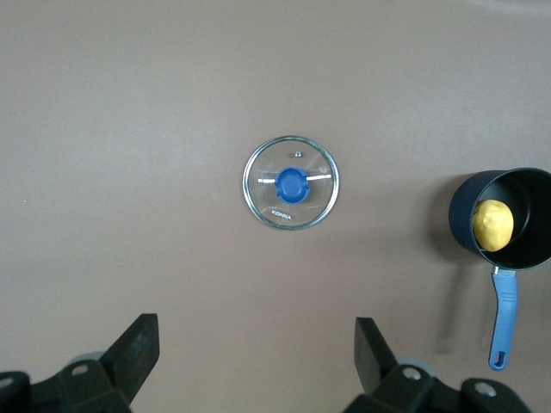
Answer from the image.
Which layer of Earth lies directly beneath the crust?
The mantle lies directly beneath Earth's crust.
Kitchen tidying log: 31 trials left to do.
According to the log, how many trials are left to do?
There are 31 trials left to do.
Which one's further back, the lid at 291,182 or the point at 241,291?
point at 241,291
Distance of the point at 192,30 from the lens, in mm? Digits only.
576
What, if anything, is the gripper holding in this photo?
The gripper is not holding anything.
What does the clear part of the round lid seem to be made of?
The clear part of the lid seems to be made of glass.
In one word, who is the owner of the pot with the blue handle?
Unknown
